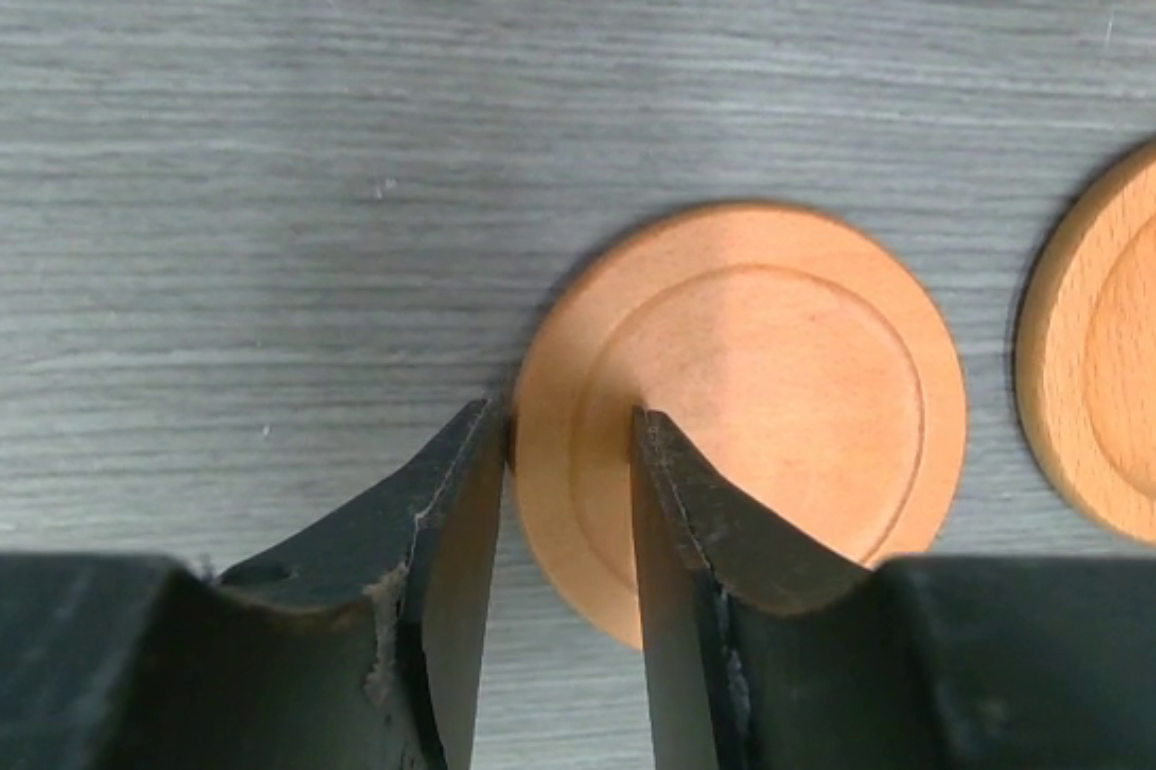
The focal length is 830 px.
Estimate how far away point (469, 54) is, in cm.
14.2
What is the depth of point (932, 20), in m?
0.155
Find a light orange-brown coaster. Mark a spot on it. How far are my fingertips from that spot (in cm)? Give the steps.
Where the fingertips would meet: at (562, 430), depth ≈ 14.9 cm
Light orange-brown coaster: at (760, 321), depth ≈ 15.1 cm
Forward = object depth - fingertip depth = 15.1 - 14.9 = 0.2 cm
Right of the fingertips ≈ 3.6 cm
Down from the fingertips ≈ -2.0 cm
Total distance = √(forward² + right² + down²) = √(0.2² + 3.6² + (-2.0)²) = 4.1 cm
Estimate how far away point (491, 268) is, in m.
0.149
